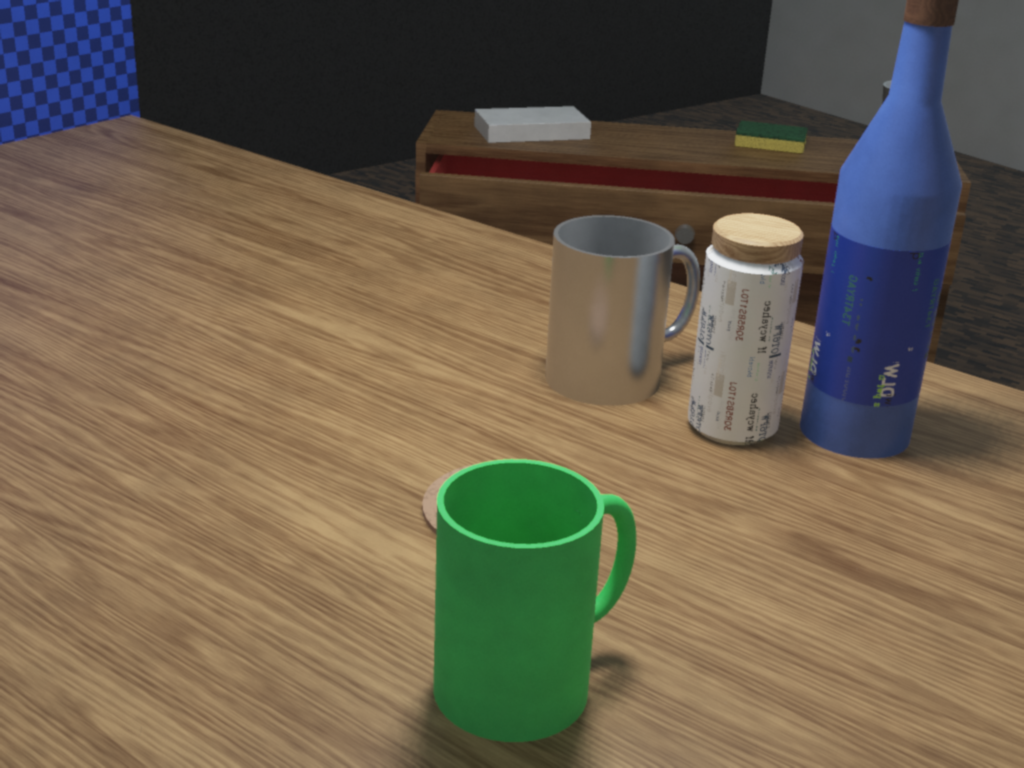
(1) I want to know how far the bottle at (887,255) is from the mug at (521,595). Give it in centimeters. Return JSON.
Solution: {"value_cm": 37.5}
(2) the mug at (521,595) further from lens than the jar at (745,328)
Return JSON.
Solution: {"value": false}
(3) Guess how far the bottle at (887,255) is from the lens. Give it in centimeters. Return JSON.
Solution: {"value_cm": 83.0}
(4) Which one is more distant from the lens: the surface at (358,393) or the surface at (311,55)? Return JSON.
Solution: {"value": "surface at (311,55)"}
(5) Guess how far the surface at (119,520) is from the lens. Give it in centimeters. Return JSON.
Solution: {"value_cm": 78.8}
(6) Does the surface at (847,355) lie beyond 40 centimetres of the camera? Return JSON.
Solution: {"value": true}
